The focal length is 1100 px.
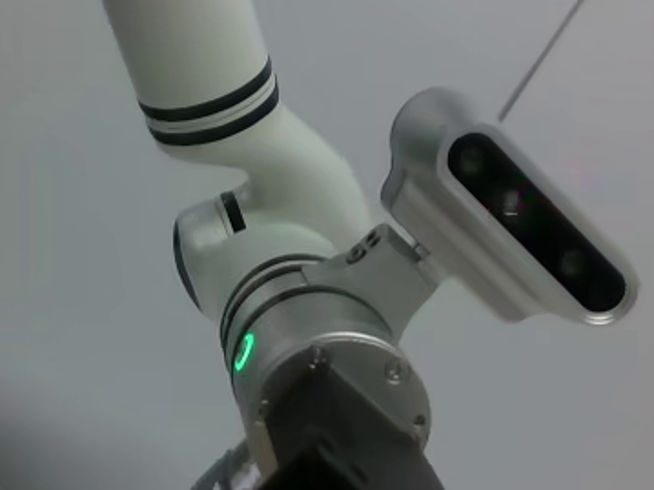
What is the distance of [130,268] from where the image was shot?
0.735 metres

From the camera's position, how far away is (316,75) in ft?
2.459

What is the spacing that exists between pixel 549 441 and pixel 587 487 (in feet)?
0.137

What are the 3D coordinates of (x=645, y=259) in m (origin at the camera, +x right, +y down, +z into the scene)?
(0.216, 0.010, 0.776)

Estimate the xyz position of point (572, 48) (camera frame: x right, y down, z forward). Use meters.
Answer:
(0.164, -0.132, 0.764)

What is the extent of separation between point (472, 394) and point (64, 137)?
329 millimetres

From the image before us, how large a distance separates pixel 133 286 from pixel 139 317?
0.84 inches

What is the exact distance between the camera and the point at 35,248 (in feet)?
2.393

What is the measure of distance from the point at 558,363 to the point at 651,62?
0.696ft

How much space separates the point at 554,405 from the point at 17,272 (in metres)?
0.379

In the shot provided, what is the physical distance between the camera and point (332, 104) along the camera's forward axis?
29.59 inches

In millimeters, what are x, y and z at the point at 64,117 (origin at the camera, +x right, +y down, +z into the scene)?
(-175, -85, 727)

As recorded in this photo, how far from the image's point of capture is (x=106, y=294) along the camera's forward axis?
0.735 metres

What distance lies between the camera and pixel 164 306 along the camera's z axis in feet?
2.422

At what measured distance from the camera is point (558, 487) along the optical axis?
781 millimetres

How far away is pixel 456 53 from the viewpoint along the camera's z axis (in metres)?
0.757

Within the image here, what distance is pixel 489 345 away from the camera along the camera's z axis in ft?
2.529

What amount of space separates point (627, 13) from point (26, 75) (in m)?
0.404
